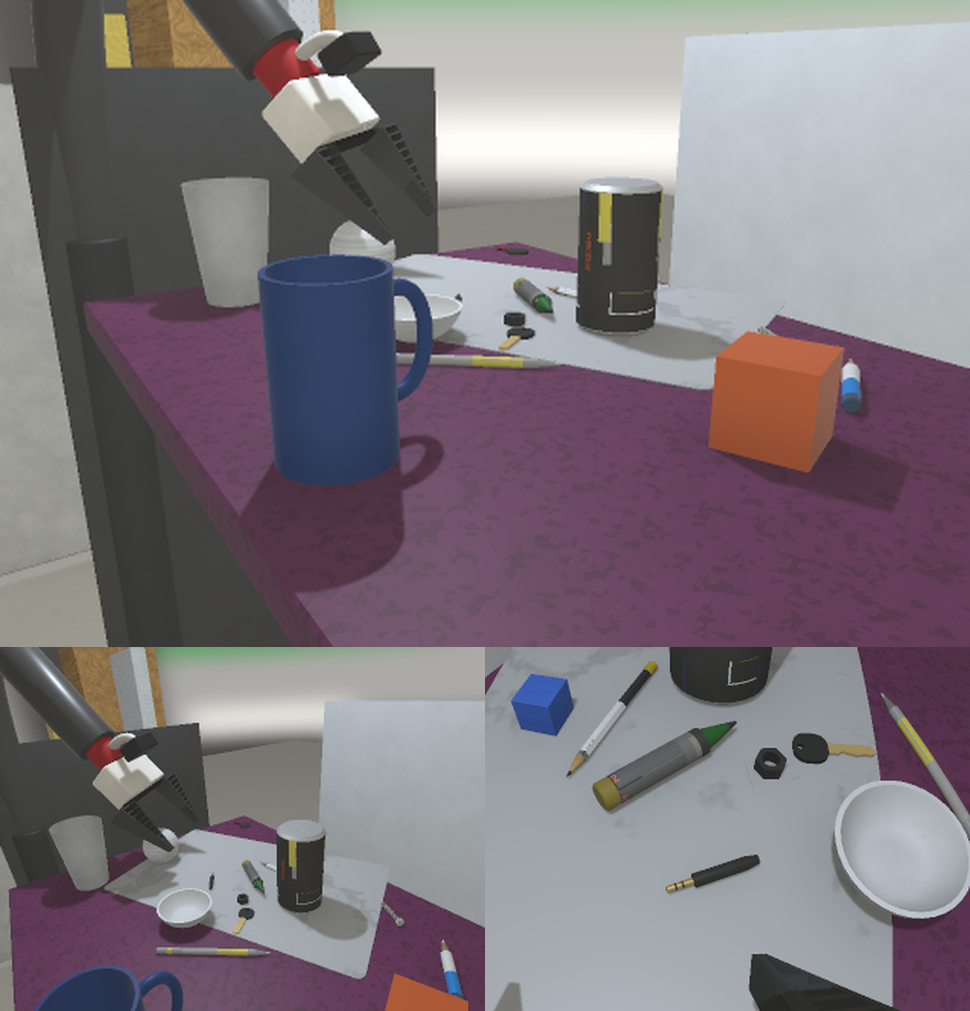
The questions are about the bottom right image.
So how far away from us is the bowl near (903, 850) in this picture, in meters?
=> Its depth is about 0.249 m.
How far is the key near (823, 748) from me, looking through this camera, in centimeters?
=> It's 28.3 cm away.
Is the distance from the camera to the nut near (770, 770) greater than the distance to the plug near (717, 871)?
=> yes
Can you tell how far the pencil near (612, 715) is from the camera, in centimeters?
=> I'd estimate 27.9 cm.
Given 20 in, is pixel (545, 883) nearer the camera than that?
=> yes
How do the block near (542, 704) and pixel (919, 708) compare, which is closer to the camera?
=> Closer: the block near (542, 704)
